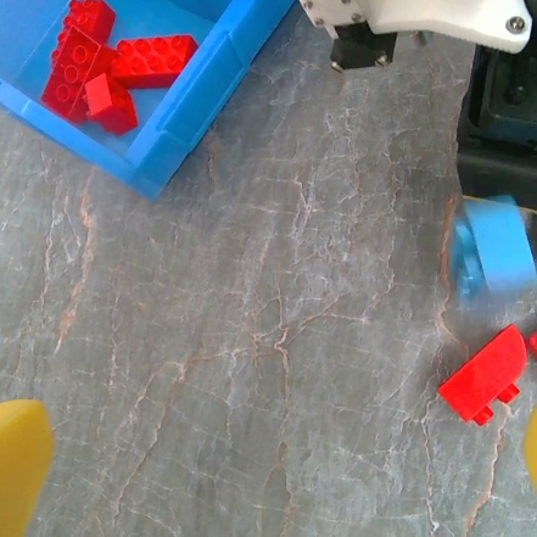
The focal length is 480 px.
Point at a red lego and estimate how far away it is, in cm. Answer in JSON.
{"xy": [485, 379], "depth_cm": 22.3}
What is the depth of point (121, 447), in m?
0.304
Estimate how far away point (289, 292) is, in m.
0.295
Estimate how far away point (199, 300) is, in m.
0.313
